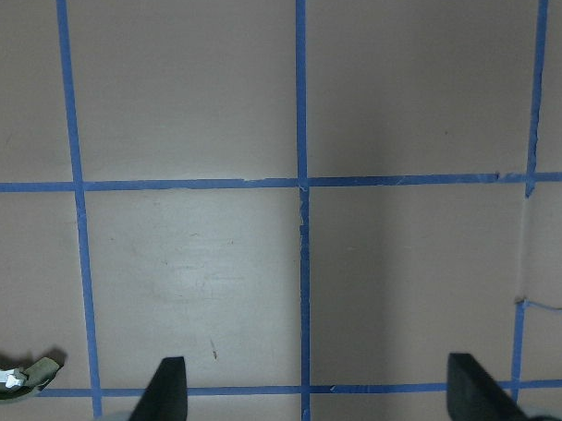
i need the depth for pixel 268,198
About 0.460 meters.

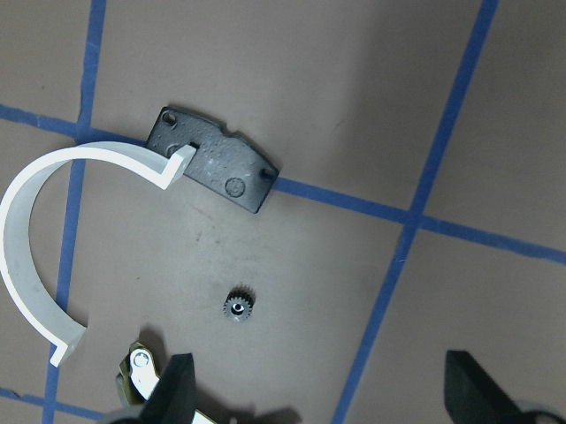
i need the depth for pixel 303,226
About 0.300 meters.

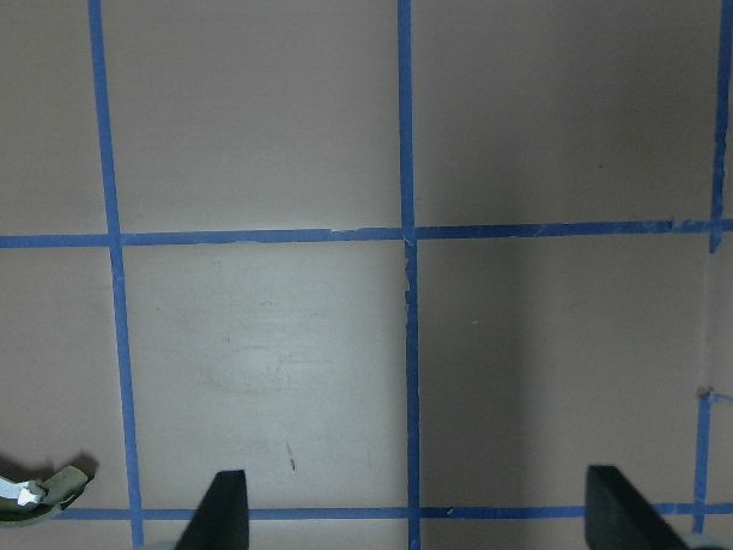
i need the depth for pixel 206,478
About 0.478 meters.

